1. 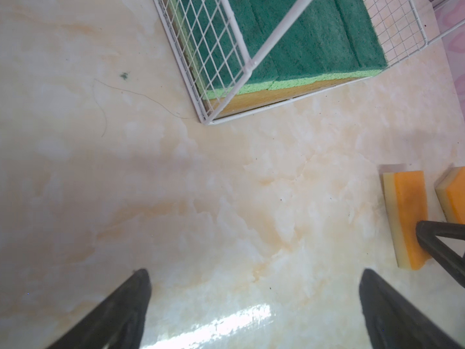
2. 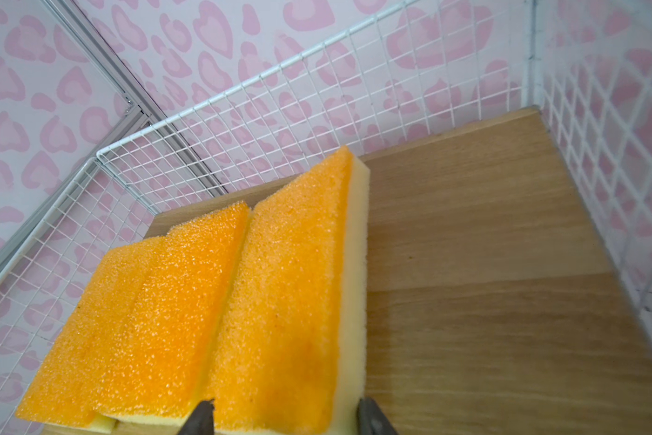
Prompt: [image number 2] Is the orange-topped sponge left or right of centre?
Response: Left

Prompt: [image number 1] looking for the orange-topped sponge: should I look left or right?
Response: Right

